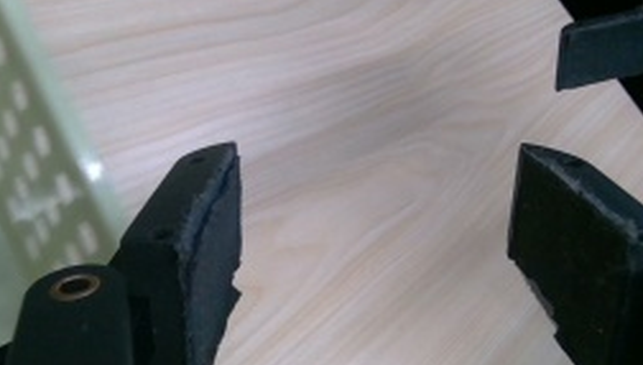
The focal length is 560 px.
**Is the distance from the camera to pixel (345,44) greater than the distance to pixel (85,151)?
[A] Yes [B] No**
[A]

**What's farther from the viewpoint: pixel (516,358) or pixel (386,49)?
[A] pixel (516,358) [B] pixel (386,49)**
[B]

**Please tell me the depth of pixel (478,335) as seen from the camera.
[A] 17.2 cm [B] 30.1 cm [C] 9.8 cm**
[B]

**distance from camera to pixel (519,322)?
[A] 6.9 cm [B] 32.1 cm [C] 3.2 cm [D] 14.8 cm**
[B]

**Where along the depth axis is pixel (590,312), counting from the camera?
[A] 7.5 cm [B] 12.8 cm**
[A]

**Calculate the distance from pixel (386,49) to pixel (478,335).
[A] 9.6 cm [B] 36.1 cm [C] 70.1 cm [D] 18.6 cm**
[D]

**how far pixel (85,151) from pixel (516,358)
[A] 53.1 cm [B] 25.8 cm**
[B]

